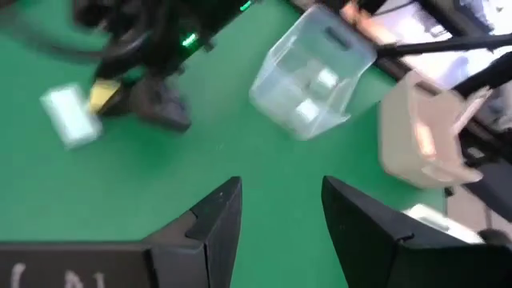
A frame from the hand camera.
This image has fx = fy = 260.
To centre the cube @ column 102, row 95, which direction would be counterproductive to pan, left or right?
right
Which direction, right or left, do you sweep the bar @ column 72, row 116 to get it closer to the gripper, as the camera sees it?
right
